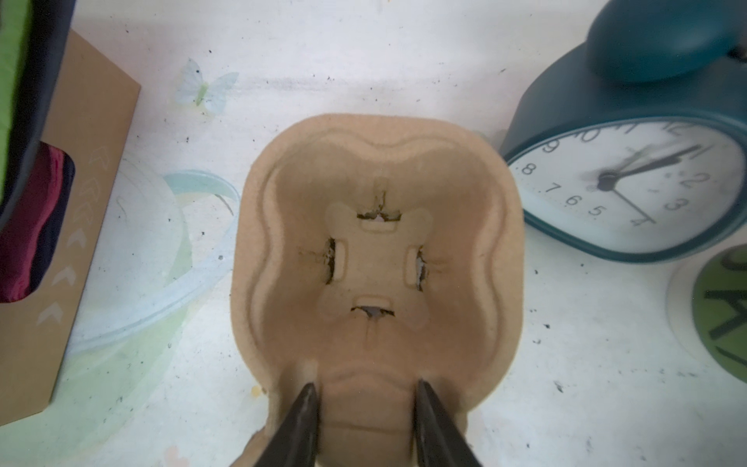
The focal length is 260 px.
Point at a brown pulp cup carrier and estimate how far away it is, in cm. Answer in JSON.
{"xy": [379, 260], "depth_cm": 13.7}
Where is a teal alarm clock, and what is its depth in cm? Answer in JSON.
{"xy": [623, 150], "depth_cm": 9.7}
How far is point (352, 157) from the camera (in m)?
0.10
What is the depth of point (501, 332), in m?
0.09
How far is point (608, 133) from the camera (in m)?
0.09
